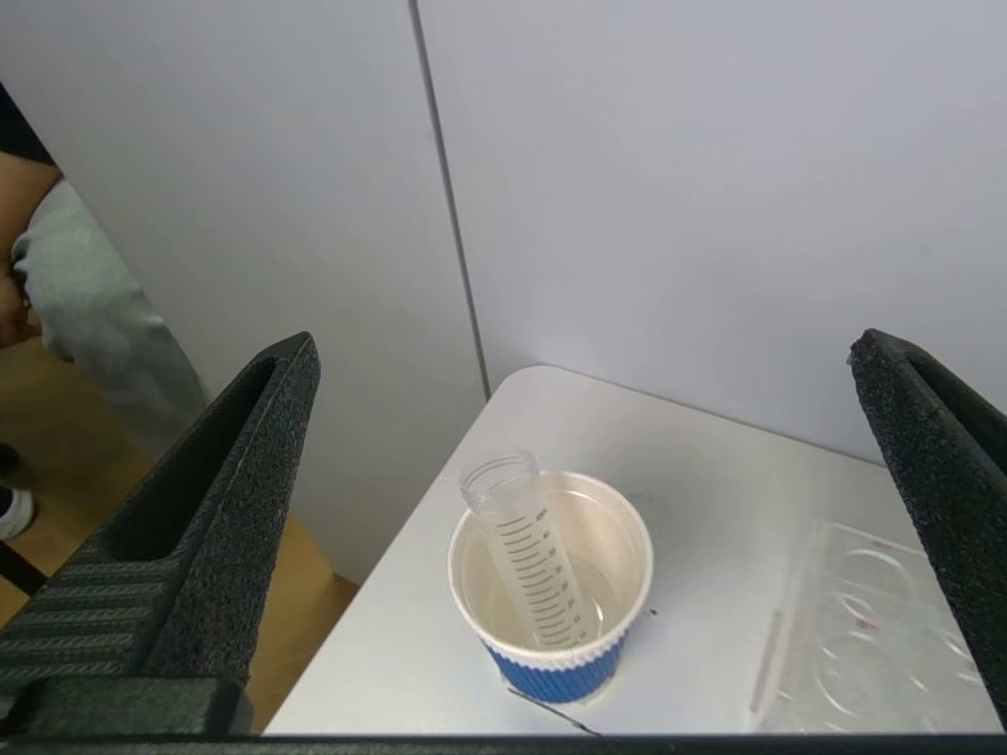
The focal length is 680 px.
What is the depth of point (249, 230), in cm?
51.8
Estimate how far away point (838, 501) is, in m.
0.375
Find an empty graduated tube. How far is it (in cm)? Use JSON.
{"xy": [530, 545], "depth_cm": 28.4}
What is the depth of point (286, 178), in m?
0.448
